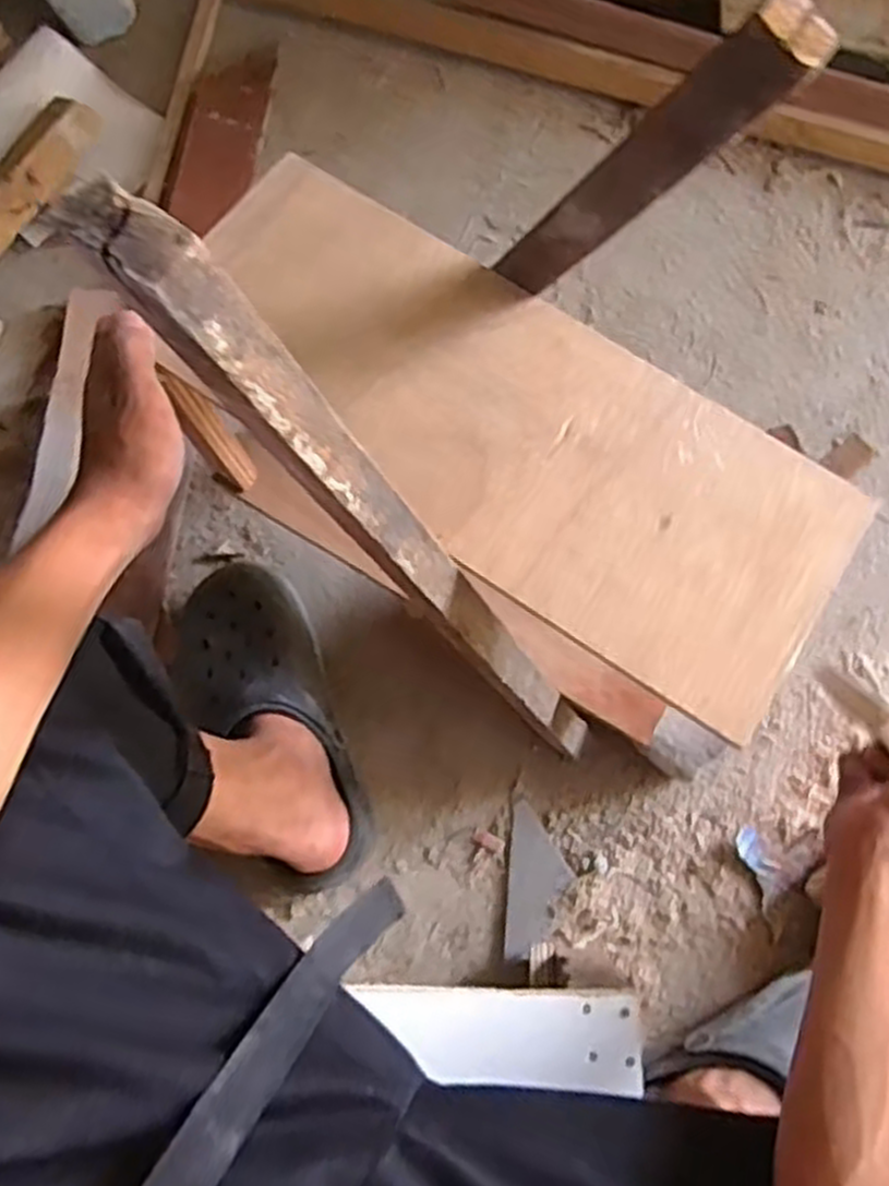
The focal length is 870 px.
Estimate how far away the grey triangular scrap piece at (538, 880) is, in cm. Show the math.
Endpoints: (525, 800), (517, 963)
True span ≈ 13.5 cm
Apparent span = √((525 − 517)² + (963 − 800)²) = 163 px
Distance from the camera = focal length × true span ÷ apparent span = 870 × 13.5 ÷ 163 = 72.1 cm
